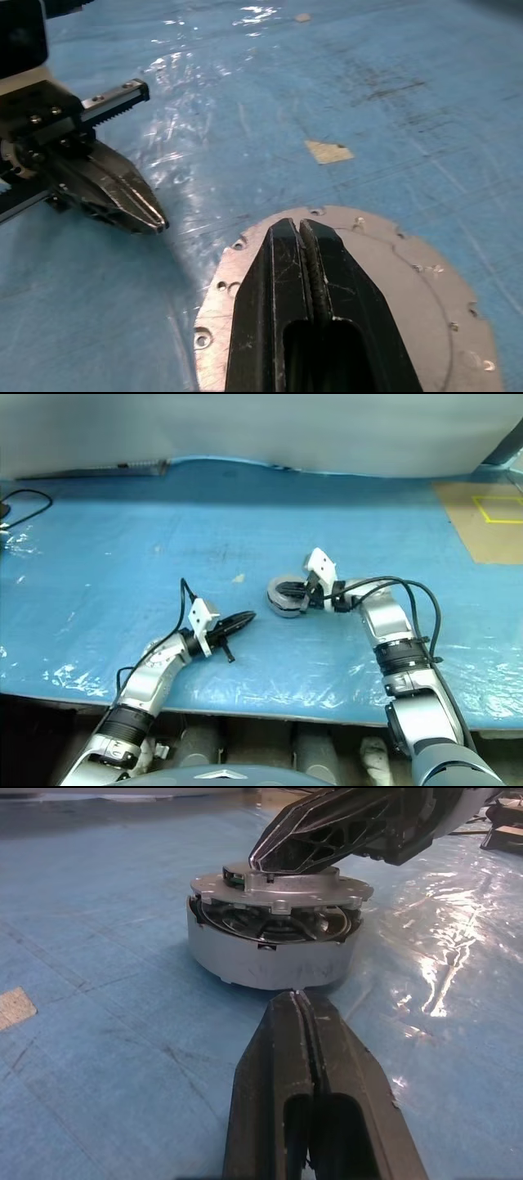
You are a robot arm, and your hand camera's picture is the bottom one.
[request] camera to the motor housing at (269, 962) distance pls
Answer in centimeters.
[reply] 14.4 centimeters
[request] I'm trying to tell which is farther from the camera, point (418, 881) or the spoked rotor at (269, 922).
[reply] point (418, 881)
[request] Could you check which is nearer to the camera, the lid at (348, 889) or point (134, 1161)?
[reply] point (134, 1161)
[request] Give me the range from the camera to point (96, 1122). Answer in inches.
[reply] 4.0 inches
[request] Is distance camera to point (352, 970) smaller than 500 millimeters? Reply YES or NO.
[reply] YES
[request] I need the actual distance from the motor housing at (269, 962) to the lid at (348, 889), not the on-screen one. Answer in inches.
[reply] 2.0 inches
